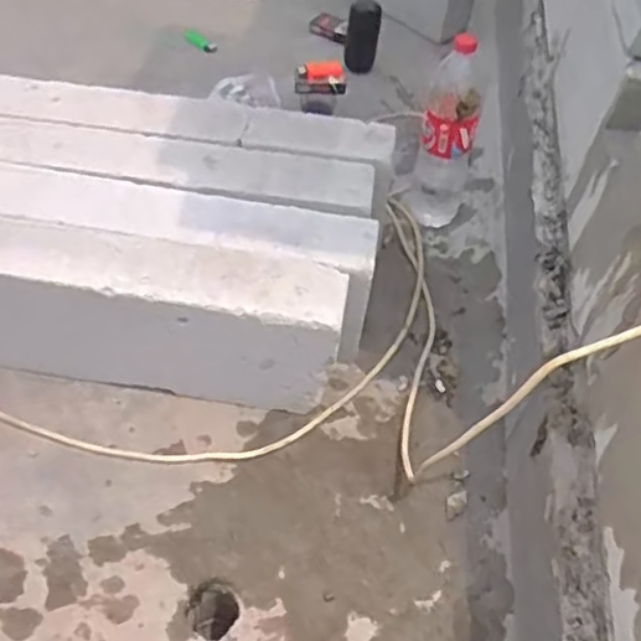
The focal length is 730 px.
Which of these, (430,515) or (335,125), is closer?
(430,515)

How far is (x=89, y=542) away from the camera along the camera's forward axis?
86.1cm

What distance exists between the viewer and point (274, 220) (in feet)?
3.251

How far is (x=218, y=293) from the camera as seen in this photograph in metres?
0.891

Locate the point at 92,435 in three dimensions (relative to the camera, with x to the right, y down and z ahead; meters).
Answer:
(-0.306, 0.157, 0.965)

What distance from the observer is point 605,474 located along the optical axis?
2.350ft

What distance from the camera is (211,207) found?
992 mm

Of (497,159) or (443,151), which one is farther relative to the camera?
(497,159)

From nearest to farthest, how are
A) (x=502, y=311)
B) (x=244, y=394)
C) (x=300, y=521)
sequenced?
1. (x=300, y=521)
2. (x=244, y=394)
3. (x=502, y=311)

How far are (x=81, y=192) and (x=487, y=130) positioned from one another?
30.91 inches

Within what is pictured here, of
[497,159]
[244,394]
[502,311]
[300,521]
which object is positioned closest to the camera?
[300,521]

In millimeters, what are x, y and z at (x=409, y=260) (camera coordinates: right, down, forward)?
(148, -95, 1226)

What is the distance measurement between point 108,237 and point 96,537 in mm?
377

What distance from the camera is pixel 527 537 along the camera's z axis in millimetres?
855

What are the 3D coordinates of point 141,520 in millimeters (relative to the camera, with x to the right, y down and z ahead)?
(-224, 251, 891)

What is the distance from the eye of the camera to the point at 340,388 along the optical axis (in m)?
1.046

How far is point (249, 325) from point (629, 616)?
515mm

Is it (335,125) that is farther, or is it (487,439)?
(335,125)

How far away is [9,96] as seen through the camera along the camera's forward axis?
3.615 ft

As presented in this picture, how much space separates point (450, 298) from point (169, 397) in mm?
464

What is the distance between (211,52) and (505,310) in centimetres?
91.9

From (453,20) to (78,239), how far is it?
100.8cm

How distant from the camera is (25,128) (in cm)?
105.9
